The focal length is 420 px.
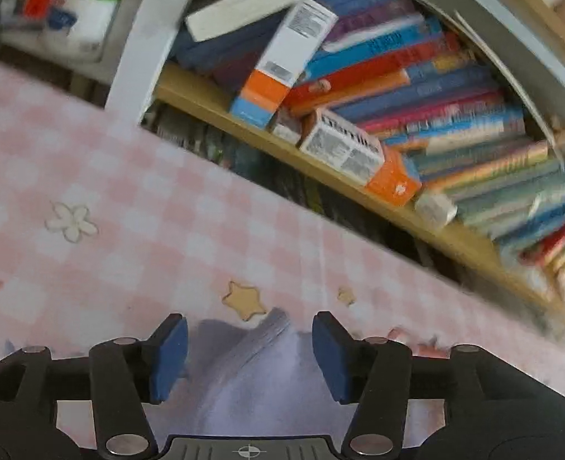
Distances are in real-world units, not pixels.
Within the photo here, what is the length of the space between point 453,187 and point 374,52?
21.4cm

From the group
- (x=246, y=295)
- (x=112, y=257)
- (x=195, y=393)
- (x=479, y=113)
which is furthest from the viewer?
(x=479, y=113)

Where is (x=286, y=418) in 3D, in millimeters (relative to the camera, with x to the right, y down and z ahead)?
(4, 115, 237)

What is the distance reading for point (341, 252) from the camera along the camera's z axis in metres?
0.425

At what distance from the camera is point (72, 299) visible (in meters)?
0.233

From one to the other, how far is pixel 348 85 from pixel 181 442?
1.461 ft

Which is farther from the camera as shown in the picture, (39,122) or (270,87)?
(270,87)

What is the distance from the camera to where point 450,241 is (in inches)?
19.79

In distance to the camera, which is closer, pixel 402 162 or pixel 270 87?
pixel 270 87

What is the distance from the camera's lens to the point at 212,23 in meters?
0.319

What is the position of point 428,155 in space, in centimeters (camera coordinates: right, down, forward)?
(19.2, -9.6, 51.7)

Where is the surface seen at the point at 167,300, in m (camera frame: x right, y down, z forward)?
(-0.078, 0.048, 0.273)

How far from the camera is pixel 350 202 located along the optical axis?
0.644 metres

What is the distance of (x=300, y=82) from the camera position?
449 millimetres

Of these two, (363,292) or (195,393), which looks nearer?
(195,393)

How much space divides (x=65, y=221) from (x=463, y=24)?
424 millimetres

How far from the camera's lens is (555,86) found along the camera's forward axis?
1.869ft

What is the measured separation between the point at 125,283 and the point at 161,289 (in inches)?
1.00

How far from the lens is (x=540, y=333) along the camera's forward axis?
1.877 ft

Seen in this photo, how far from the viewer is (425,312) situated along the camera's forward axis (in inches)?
16.93

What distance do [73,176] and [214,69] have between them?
216 mm

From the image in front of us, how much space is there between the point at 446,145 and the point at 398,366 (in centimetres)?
47.4

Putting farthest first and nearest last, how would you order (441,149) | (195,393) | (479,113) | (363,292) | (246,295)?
(441,149) → (479,113) → (363,292) → (246,295) → (195,393)
